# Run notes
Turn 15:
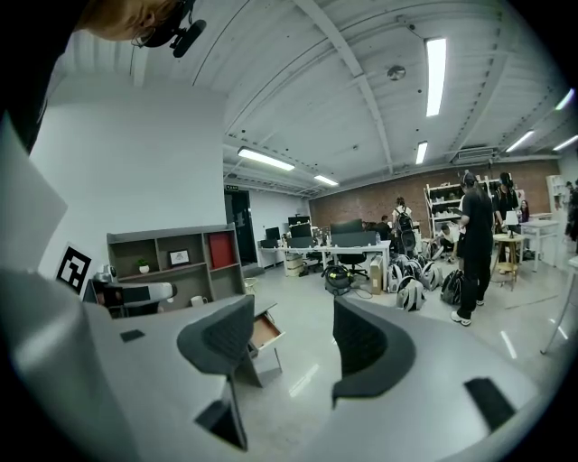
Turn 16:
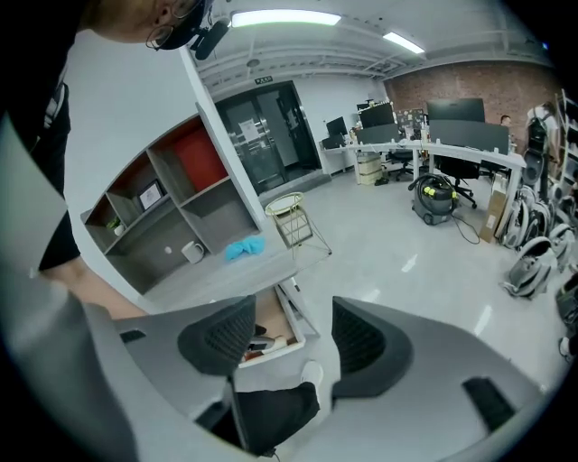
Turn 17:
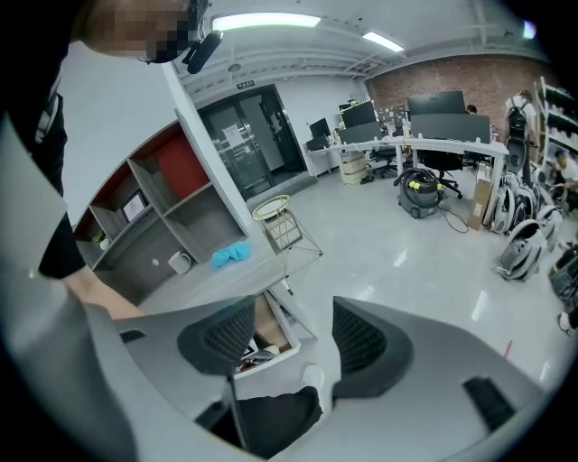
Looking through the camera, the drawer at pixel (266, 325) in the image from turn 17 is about 1.3 feet away.
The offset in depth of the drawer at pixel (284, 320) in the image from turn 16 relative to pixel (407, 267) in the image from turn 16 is -1.6 feet.
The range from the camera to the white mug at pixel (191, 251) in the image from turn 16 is 2.0 feet.
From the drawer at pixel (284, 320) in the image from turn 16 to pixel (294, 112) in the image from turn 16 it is 13.5 feet.
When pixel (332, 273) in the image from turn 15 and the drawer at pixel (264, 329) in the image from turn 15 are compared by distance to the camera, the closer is the drawer at pixel (264, 329) in the image from turn 15.
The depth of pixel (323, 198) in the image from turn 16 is 8.6 feet.
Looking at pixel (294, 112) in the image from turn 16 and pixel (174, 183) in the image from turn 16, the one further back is pixel (294, 112) in the image from turn 16.
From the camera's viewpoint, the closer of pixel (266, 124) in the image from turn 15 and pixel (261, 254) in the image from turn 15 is pixel (266, 124) in the image from turn 15.
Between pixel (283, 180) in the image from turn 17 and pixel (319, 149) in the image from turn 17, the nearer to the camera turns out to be pixel (319, 149) in the image from turn 17.
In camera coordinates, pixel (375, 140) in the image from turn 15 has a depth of 7.8 feet.
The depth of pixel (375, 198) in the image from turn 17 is 6.0 feet.
